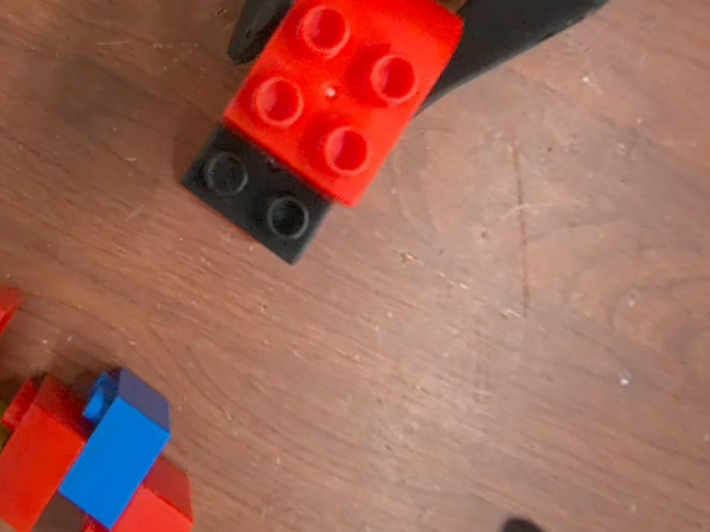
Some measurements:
1. How far from the camera would you say the black brick near (251,202) is? I need it in millimetres. Leave out the unit.
181
2. Range to the spot at pixel (635,382)? I need it in millimetres. Leave out the unit.
281
3. Report the depth value at the spot at pixel (136,314). I need it in millimetres. Leave out the unit.
232
4. I'd like to know which is nearer the camera: the spot at pixel (61,432) or the spot at pixel (520,72).
spot at pixel (61,432)
5. Find the distance between the spot at pixel (198,266) and the camera. I need it in millimetres. Leave out the unit.
236
6. how far between the spot at pixel (198,266) and the black brick near (251,202)
I need it in millimetres. Leave out the unit.
62
